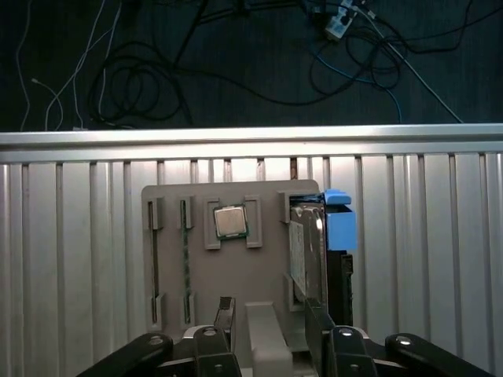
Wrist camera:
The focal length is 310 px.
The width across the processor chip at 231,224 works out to 35 mm.
